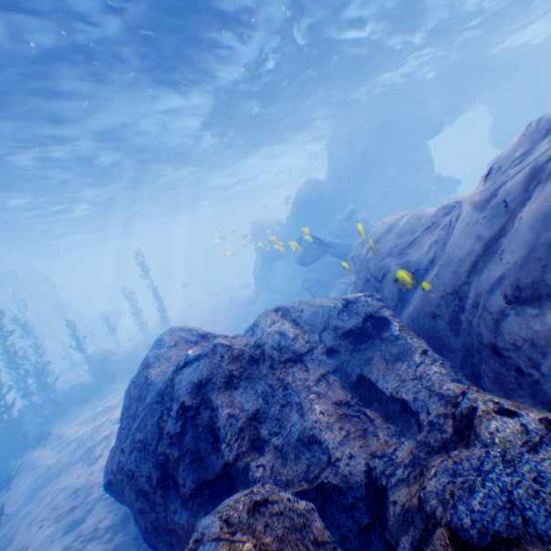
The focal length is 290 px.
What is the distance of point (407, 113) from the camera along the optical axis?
23.1 m

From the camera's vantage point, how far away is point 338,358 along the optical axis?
4.47 m

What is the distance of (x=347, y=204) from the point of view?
79.6ft

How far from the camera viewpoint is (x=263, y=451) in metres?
3.35

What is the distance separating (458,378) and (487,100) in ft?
117

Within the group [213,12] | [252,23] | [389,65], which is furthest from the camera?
[389,65]

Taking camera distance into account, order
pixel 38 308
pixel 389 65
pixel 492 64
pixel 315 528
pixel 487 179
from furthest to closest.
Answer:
pixel 38 308 → pixel 492 64 → pixel 389 65 → pixel 487 179 → pixel 315 528

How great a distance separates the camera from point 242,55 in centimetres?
1248

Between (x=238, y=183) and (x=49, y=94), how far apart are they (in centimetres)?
2732

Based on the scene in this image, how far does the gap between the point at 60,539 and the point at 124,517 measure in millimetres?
1131

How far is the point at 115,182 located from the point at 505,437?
84.9 feet

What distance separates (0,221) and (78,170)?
378 inches

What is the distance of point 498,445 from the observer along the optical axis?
184 centimetres

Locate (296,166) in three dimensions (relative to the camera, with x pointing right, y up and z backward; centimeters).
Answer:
(286, 1489, -3938)

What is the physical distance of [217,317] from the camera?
2836 cm

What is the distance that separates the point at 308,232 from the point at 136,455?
29.5 feet

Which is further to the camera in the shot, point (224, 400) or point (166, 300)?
point (166, 300)

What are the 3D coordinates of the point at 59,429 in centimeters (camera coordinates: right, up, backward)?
(-963, -688, -1316)

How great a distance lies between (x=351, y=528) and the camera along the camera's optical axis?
103 inches

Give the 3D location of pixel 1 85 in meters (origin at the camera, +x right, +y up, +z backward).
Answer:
(-9.23, 6.40, -9.75)

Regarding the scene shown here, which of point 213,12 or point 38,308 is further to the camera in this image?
point 38,308

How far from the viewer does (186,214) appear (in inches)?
1847

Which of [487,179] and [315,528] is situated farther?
[487,179]
